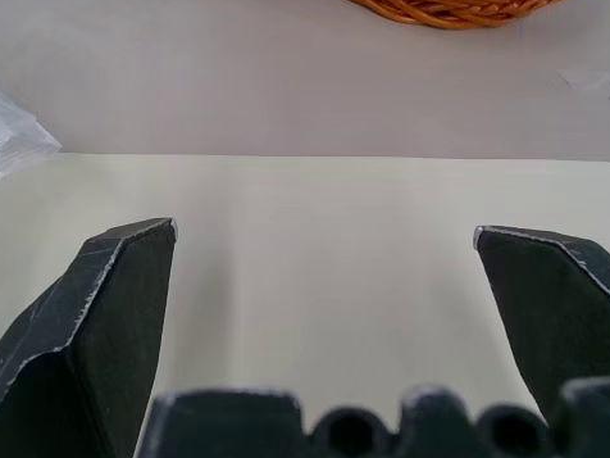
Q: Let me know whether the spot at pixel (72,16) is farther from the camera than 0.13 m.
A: Yes.
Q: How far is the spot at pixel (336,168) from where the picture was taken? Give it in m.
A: Roughly 0.183 m.
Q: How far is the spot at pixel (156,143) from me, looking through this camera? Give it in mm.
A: Roughly 169 mm.
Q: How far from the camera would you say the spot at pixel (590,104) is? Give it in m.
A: Roughly 0.260 m.
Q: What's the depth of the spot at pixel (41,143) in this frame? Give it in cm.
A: Roughly 15.5 cm.
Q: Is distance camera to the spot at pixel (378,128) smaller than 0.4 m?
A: Yes.
